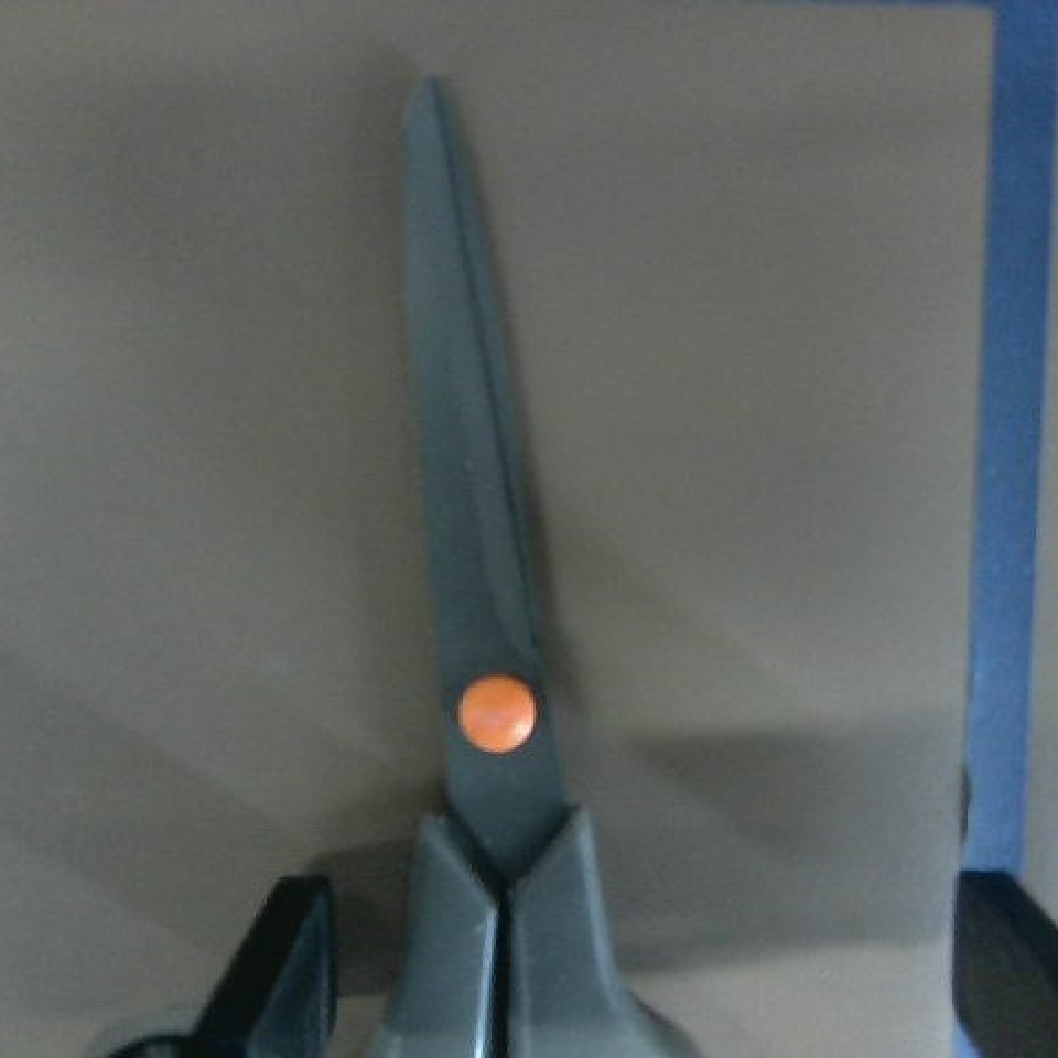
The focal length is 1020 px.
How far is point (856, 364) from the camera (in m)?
0.142
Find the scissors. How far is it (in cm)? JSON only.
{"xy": [510, 975], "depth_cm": 14.3}
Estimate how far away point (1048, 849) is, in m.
0.156
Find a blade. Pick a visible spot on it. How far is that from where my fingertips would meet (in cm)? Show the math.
Where the fingertips would meet: pixel (635, 898), depth ≈ 16.0 cm
Blade: pixel (503, 794), depth ≈ 14.0 cm
Ahead = object depth - fingertip depth = 14.0 - 16.0 = -2.0 cm
Right of the fingertips ≈ -2.0 cm
Down from the fingertips ≈ -2.2 cm
Distance = sqrt(ahead^2 + right^2 + down^2) = sqrt((-2.0)^2 + (-2.0)^2 + (-2.2)^2) = 3.6 cm
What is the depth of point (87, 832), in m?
0.137
